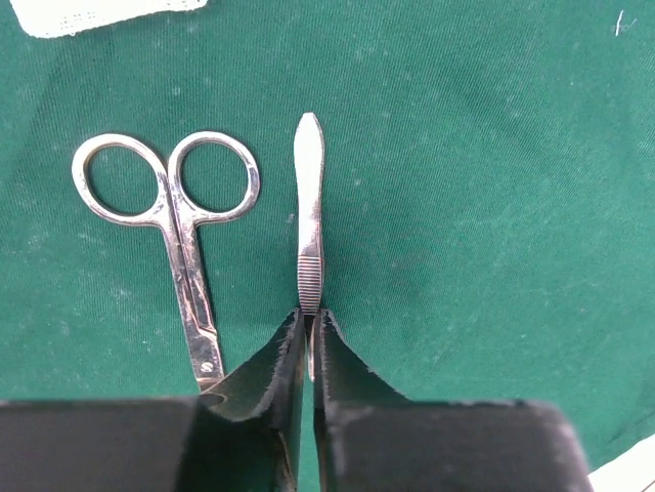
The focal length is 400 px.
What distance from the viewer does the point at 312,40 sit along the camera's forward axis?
0.105 m

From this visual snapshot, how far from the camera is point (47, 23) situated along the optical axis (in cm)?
9.7

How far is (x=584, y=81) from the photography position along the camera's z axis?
0.117 metres

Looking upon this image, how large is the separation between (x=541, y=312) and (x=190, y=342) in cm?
13.8

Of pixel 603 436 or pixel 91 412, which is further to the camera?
pixel 603 436

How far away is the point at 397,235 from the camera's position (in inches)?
5.37

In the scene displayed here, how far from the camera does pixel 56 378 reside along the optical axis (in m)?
0.152

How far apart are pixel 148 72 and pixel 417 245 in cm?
9.7

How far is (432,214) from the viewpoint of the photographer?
5.27 inches

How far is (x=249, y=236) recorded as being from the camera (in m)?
0.131

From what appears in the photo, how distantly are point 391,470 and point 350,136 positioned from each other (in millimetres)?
102

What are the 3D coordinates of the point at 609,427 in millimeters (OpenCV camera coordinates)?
(141, 91, 202)

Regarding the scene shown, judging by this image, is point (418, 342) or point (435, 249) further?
point (418, 342)

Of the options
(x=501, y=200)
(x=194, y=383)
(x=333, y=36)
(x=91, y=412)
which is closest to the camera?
(x=91, y=412)

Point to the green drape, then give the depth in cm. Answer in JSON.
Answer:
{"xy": [461, 206], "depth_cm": 13.3}

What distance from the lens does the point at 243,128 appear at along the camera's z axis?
0.376 feet

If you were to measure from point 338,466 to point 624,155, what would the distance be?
0.146 metres

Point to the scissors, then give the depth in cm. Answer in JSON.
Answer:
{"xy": [189, 277], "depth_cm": 13.6}

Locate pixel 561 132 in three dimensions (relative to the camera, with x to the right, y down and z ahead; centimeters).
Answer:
(7.1, -3.7, 12.4)
